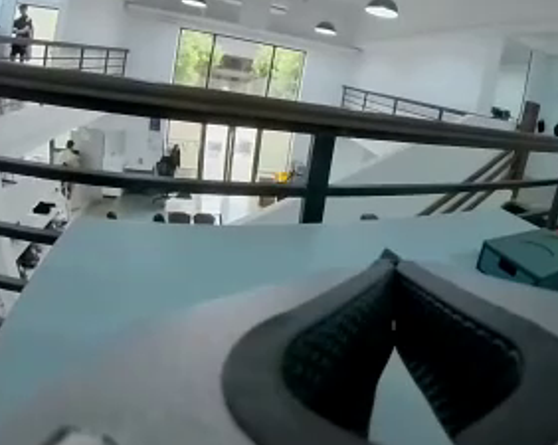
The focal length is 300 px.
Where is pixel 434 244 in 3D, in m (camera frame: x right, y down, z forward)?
(0.358, 0.070, 0.666)

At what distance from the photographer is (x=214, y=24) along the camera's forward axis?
572.3 cm

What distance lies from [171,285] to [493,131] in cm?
107.5

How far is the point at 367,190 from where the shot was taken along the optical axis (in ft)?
2.87

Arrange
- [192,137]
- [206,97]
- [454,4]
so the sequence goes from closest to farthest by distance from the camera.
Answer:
[206,97]
[454,4]
[192,137]

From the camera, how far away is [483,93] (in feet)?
11.26

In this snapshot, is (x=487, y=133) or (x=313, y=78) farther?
(x=313, y=78)

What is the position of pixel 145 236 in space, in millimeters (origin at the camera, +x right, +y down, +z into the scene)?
(-260, 35, 623)

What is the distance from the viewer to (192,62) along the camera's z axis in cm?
614.5

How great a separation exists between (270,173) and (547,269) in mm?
6479

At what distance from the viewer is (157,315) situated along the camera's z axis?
0.45 meters

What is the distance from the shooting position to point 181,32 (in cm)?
588.8

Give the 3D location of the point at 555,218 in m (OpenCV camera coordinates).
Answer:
(1.408, 0.095, 1.177)

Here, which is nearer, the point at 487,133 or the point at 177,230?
the point at 177,230

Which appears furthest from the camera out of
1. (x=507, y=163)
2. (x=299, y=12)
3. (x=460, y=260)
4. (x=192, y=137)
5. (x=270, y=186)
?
(x=192, y=137)

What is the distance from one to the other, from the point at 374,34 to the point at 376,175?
4621 millimetres

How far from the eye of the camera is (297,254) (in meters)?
0.62

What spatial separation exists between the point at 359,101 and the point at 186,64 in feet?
12.82

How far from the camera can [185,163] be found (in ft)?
24.09

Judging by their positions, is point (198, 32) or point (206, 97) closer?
point (206, 97)

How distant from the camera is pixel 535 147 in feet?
3.06

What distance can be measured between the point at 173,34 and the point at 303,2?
3.06 meters

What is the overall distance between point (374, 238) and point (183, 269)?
0.41 meters
